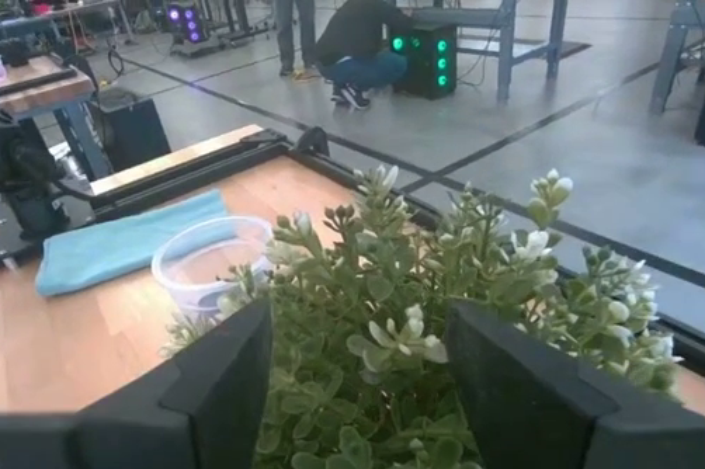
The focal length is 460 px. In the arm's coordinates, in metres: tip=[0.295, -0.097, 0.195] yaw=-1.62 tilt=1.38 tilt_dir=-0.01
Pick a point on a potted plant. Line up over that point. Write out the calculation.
Potted plant: pixel (341, 304)
Going straight down, the gripper lands at: (377, 396)
Offset right in the picture: about -0.006 m
Offset up in the picture: about 0.018 m
Picture right, in the arm's axes = (cos(yaw), sin(yaw)) = (cos(-1.62), sin(-1.62)) = (-0.049, -0.999)
Picture up, in the arm's axes = (-sin(yaw), cos(yaw)) = (0.999, -0.049)
Move = offset right * picture right + offset up * picture up = -0.006 * (-0.049, -0.999) + 0.018 * (0.999, -0.049) = (0.018, 0.005) m
Target = tip + move = (0.295, -0.097) + (0.018, 0.005) = (0.313, -0.092) m
Distance to move = sqrt(0.018^2 + 0.005^2) = 0.019 m
Lined up to begin with (within 0.02 m)? 0.019 < 0.02, so yes
